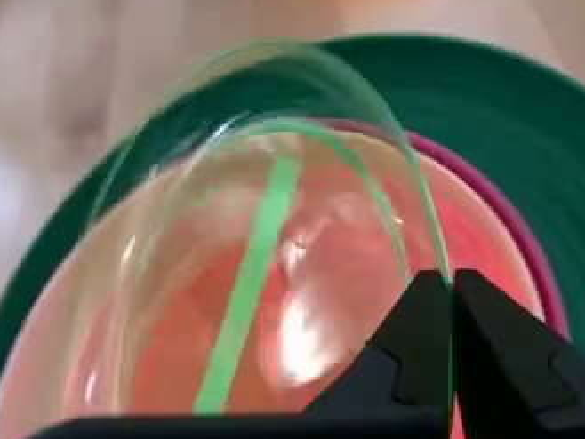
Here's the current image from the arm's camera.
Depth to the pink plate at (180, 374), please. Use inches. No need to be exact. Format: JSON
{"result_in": 8}
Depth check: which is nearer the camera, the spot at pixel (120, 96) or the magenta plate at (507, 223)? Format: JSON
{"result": "magenta plate at (507, 223)"}
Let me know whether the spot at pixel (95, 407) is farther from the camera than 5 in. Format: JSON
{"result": true}
